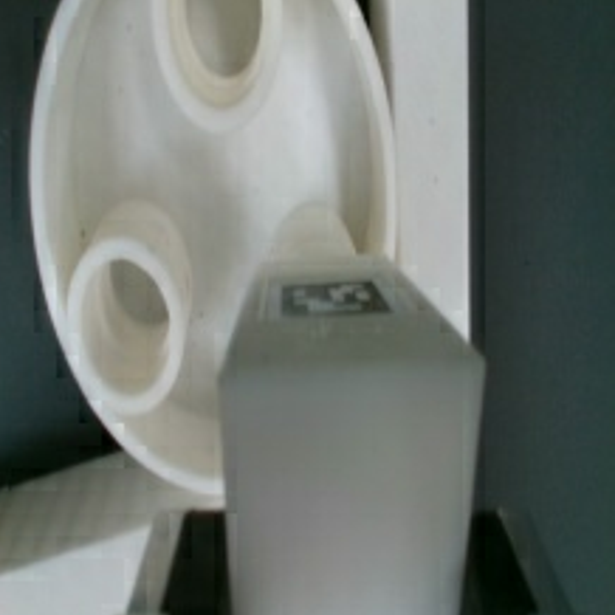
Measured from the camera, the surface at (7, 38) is 0.138 meters away.
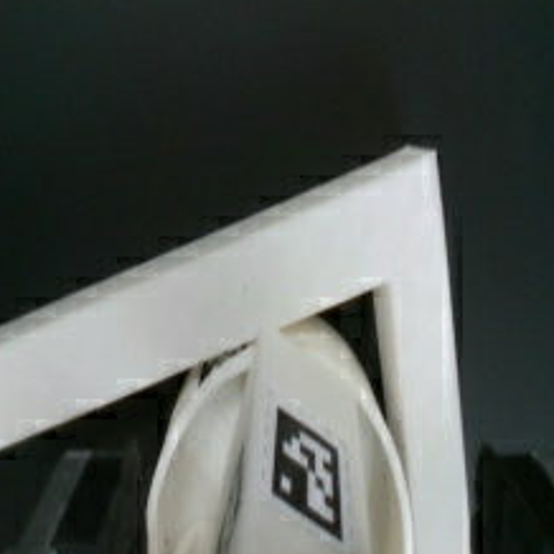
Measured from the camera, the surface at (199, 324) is 0.138 meters away.
